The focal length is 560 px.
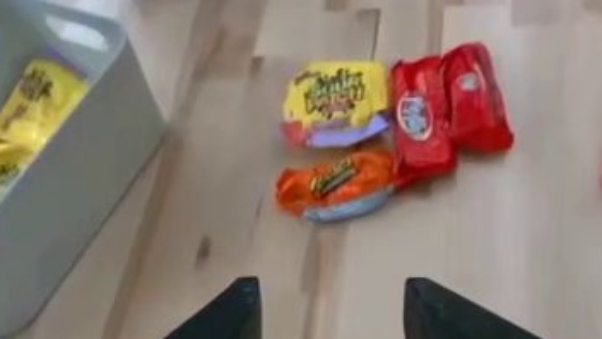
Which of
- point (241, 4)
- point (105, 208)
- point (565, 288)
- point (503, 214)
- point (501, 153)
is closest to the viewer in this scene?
point (565, 288)

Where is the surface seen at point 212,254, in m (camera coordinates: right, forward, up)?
(-0.052, 0.322, -0.050)

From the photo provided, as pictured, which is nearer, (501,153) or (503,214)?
(503,214)

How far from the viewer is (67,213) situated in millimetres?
314

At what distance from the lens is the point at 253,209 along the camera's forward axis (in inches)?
13.13

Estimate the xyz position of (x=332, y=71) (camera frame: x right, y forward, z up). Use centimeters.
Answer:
(2.0, 37.0, 6.4)

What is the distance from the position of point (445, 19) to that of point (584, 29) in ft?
0.283

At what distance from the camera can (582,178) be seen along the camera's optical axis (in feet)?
0.998

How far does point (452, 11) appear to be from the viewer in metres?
0.392

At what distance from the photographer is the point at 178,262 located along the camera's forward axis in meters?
0.323

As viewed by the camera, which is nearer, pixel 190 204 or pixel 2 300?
pixel 2 300

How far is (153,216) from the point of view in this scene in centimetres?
34.4

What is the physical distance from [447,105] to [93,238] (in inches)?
9.15

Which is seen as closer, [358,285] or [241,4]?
[358,285]

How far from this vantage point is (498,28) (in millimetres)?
375

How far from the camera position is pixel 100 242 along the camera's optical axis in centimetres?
34.1

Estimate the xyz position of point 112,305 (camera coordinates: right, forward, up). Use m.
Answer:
(-0.110, 0.315, -0.079)

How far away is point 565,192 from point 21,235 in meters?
0.292

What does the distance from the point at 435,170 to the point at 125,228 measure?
191 millimetres

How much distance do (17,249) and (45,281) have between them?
0.037 m

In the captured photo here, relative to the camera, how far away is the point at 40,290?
12.43 inches

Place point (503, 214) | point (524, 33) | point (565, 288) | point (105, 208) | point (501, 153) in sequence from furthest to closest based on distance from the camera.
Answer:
1. point (524, 33)
2. point (105, 208)
3. point (501, 153)
4. point (503, 214)
5. point (565, 288)

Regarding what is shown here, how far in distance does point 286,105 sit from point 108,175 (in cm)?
12.0
